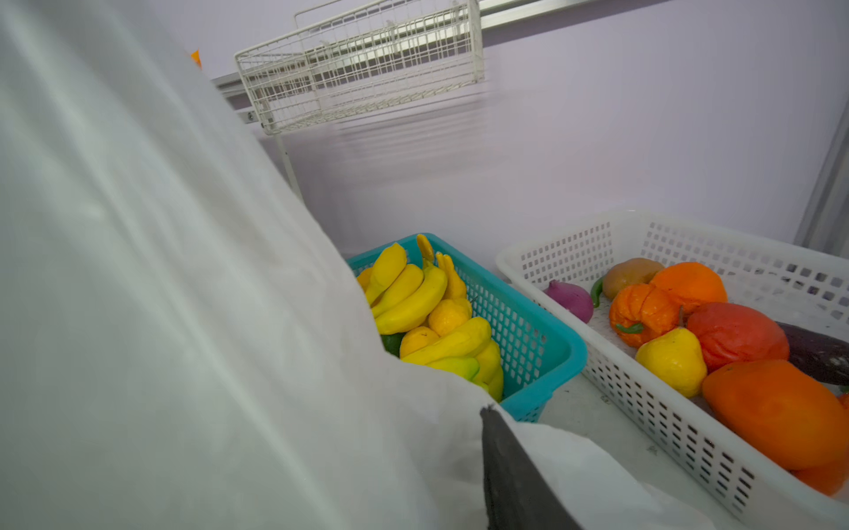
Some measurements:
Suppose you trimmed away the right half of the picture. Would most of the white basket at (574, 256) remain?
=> no
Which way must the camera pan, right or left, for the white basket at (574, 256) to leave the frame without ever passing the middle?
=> left
